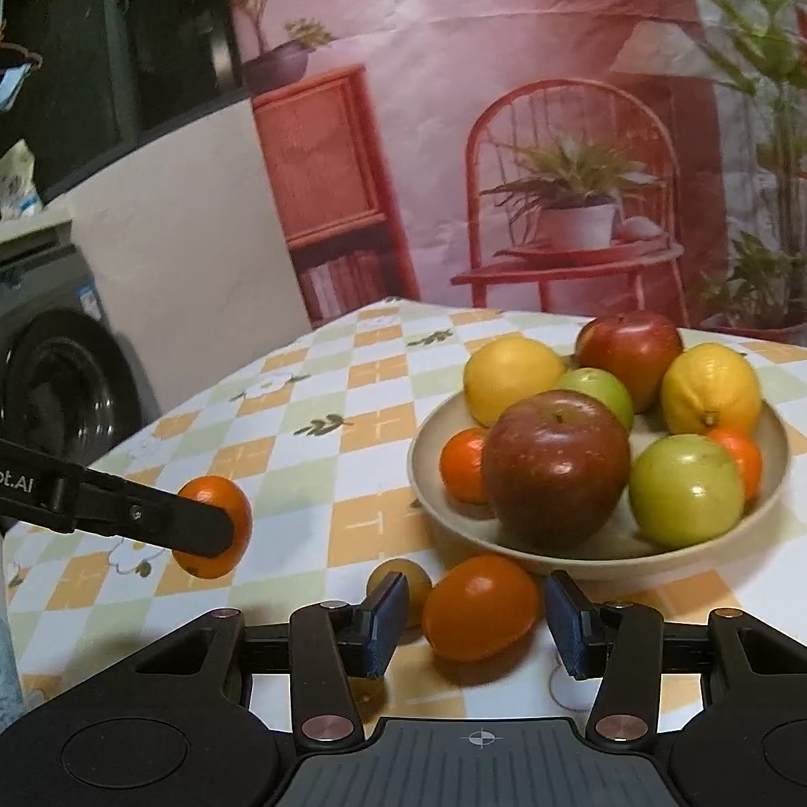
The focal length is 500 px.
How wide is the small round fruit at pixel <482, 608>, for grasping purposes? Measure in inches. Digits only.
1.7
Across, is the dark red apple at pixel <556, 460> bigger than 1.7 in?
Yes.
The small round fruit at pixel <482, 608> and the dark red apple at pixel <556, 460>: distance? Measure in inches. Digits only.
2.4
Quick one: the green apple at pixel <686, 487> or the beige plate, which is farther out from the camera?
beige plate
